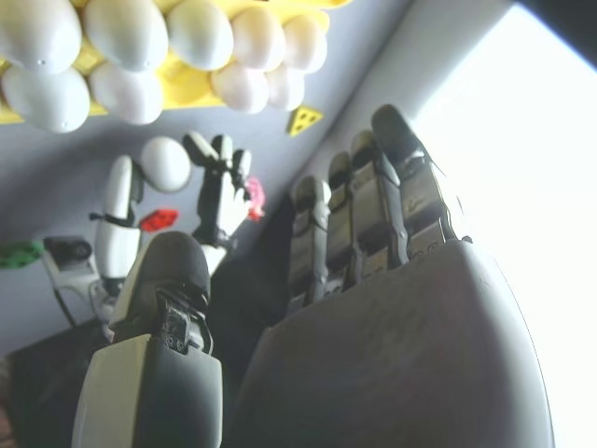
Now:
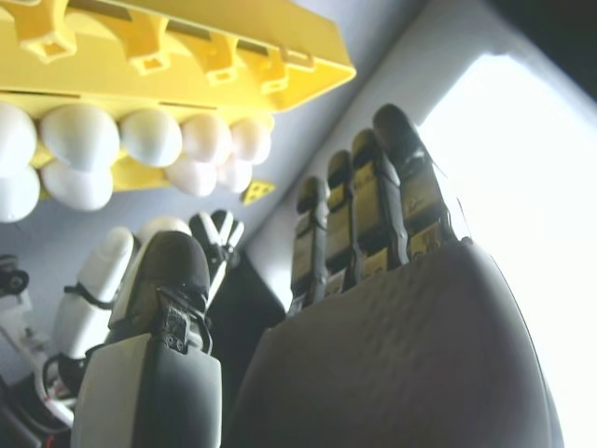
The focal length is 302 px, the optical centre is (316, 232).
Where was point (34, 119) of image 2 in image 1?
[77, 7]
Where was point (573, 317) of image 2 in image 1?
out of view
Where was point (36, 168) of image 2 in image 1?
[83, 74]
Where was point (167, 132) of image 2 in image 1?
[218, 26]
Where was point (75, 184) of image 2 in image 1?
[126, 91]
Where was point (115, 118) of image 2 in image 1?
[161, 8]
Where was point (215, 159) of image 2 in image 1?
[267, 65]
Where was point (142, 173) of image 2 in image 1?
[191, 89]
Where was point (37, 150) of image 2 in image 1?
[82, 49]
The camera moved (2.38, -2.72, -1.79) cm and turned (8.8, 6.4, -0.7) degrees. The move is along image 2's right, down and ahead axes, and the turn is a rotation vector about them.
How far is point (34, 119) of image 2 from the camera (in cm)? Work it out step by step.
Match in image 1: (77, 7)
Lens distortion: too large to triangulate
Estimated depth ≈ 16.9 cm
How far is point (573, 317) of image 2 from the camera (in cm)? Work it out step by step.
Match in image 1: out of view, so can't triangulate
Estimated depth ≈ 32.2 cm
